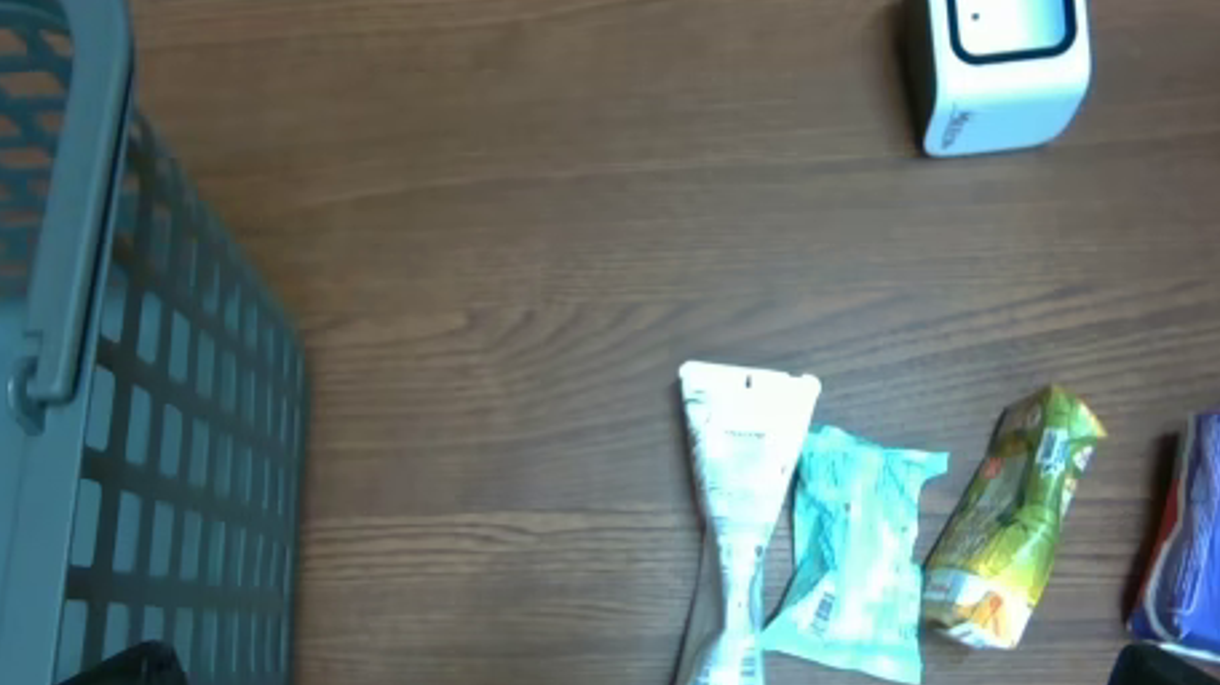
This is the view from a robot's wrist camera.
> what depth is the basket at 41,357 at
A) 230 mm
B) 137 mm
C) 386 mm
A
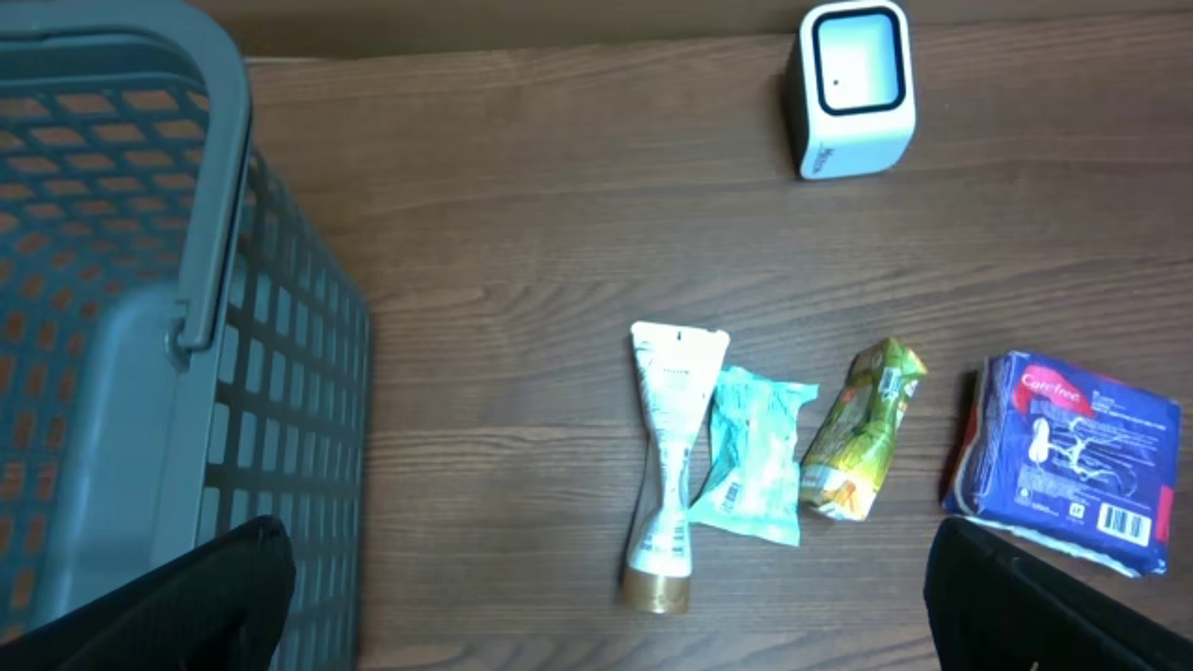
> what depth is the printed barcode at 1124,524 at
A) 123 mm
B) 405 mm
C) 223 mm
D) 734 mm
B
